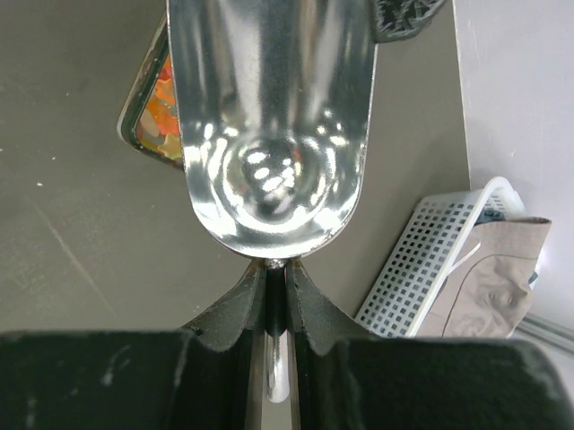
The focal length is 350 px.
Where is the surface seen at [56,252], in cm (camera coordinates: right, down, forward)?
(-17.3, 2.6, 26.1)

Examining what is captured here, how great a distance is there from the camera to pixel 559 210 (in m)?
0.490

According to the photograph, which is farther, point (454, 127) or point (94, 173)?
point (454, 127)

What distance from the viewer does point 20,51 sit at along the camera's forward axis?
224 millimetres

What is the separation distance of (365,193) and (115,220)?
0.933 feet

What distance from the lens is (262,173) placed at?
115 mm

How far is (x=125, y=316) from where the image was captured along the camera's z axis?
301 millimetres

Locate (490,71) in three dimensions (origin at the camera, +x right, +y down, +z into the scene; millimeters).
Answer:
(271, -196, 463)

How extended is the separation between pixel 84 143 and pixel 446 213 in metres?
0.397

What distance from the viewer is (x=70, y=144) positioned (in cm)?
25.1

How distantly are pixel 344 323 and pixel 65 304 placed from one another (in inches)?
10.67

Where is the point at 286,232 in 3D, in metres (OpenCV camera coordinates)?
(0.000, 0.005, 0.123)

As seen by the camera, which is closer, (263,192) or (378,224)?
(263,192)

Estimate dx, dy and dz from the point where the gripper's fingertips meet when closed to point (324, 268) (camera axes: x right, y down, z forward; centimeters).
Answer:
(4.9, 4.1, 27.6)

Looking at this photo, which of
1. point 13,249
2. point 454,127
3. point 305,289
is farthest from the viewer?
point 454,127

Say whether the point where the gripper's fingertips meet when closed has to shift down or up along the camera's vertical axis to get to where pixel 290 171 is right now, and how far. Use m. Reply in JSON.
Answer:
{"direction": "up", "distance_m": 0.035}

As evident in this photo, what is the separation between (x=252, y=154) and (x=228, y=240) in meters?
0.031

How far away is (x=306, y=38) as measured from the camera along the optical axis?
100 millimetres

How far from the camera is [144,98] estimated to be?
0.225 meters

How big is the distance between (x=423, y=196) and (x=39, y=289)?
46.6 centimetres

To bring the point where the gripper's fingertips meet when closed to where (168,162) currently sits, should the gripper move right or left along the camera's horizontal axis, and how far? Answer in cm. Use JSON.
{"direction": "left", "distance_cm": 8.1}

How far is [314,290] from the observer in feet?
0.342

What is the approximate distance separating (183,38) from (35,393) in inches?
3.91

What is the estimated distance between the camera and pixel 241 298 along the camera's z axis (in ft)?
0.321

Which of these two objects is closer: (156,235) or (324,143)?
(324,143)

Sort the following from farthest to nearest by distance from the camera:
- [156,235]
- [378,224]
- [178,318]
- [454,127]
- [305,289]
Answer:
1. [454,127]
2. [378,224]
3. [178,318]
4. [156,235]
5. [305,289]

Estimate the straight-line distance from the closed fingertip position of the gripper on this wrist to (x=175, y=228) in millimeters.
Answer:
187
